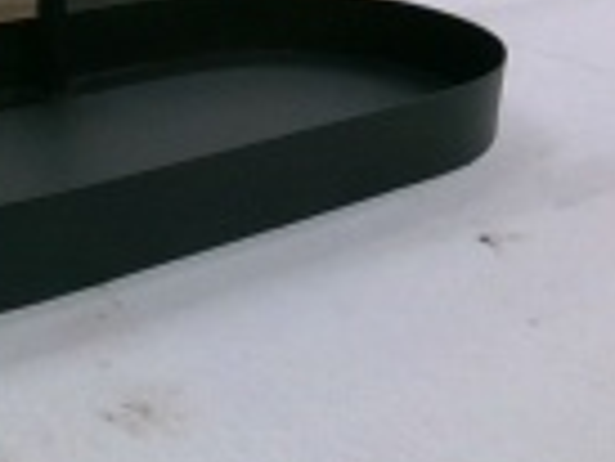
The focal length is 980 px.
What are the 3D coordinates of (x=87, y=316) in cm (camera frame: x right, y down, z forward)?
(-5.5, 2.1, 24.0)

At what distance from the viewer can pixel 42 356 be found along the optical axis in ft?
0.736

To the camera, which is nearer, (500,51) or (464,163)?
(464,163)

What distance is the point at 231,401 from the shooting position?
8.50 inches

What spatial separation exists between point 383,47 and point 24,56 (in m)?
0.156

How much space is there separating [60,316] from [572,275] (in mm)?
137

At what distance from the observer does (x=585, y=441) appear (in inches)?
8.40

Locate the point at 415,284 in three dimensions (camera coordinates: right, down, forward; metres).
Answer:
(0.027, 0.014, 0.267)

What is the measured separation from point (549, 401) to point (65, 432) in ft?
0.342

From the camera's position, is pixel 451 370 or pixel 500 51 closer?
pixel 451 370

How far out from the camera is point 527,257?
0.283 m

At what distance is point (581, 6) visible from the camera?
55.2 cm

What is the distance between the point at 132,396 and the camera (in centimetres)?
21.4

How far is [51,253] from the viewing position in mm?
241

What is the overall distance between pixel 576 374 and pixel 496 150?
0.444ft

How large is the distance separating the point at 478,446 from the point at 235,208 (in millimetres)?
99

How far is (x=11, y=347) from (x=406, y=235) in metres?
0.121

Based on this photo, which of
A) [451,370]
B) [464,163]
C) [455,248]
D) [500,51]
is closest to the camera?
[451,370]

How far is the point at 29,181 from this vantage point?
310mm

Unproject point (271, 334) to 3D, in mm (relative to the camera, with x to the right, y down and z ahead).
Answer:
(-10, 24, 240)

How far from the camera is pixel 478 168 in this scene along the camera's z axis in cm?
34.1

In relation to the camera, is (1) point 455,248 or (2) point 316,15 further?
(2) point 316,15

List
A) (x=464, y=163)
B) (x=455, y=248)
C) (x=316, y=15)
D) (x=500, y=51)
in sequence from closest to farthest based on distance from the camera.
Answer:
(x=455, y=248) → (x=464, y=163) → (x=500, y=51) → (x=316, y=15)
